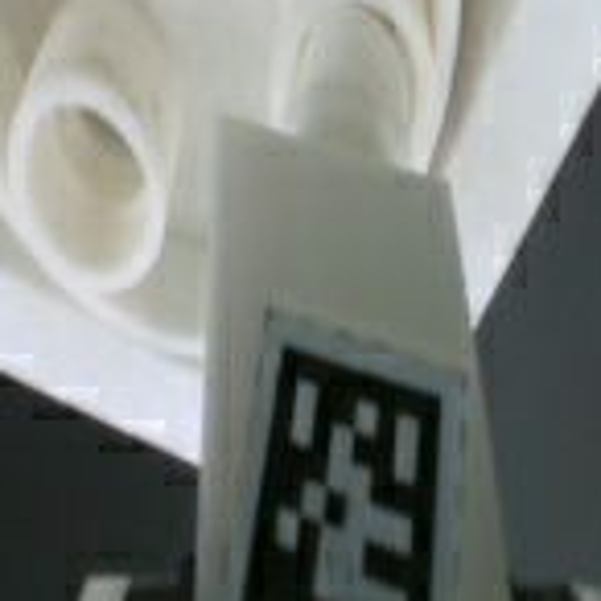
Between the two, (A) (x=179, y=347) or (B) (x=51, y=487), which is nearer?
(A) (x=179, y=347)

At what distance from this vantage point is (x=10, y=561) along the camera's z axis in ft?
0.805

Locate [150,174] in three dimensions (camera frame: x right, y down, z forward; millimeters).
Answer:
(-31, -15, 134)

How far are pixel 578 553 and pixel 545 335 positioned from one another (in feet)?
0.224

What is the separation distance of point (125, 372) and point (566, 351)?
4.97 inches

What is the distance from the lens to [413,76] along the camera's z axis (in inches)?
4.88

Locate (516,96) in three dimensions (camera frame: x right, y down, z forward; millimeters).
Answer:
(41, -22, 123)

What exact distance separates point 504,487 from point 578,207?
2.71 inches

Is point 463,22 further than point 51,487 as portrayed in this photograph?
No

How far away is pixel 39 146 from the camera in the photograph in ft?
0.453

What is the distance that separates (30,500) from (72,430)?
0.030m

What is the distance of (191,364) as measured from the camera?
158mm

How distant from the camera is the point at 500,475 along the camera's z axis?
8.52 inches

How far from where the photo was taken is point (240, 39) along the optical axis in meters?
0.144

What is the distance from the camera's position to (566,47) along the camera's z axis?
0.387ft

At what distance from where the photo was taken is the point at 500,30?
0.118 m

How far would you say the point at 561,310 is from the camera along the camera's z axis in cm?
18.7

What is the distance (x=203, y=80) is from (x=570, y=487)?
147mm

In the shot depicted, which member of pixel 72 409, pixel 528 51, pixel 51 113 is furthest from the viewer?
pixel 72 409

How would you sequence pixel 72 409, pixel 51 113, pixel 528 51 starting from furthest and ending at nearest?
pixel 72 409 > pixel 51 113 > pixel 528 51

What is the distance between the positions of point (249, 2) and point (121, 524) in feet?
0.443

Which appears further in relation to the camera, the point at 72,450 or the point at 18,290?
the point at 72,450

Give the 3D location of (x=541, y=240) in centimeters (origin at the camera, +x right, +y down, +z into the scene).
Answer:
(6.5, -0.9, 17.6)
